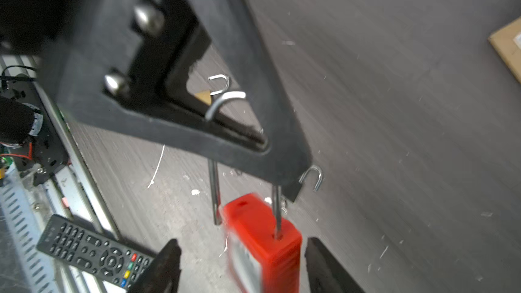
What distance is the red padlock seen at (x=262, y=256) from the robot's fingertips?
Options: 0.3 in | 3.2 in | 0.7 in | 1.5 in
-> 0.7 in
